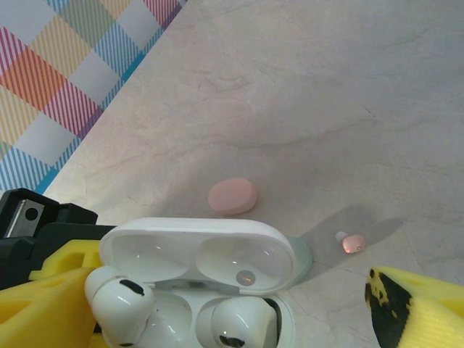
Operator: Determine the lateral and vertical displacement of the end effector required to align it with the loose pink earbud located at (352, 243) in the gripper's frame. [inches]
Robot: right: 4.6in and down: 4.2in
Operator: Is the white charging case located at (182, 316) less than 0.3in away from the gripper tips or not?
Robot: no
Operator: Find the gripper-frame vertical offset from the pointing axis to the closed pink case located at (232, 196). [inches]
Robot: down: 4.0in
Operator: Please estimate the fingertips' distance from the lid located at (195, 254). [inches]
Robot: 0.6in
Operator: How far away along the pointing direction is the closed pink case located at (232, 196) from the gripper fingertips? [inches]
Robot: 9.0in
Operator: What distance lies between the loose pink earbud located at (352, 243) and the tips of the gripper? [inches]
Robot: 8.6in
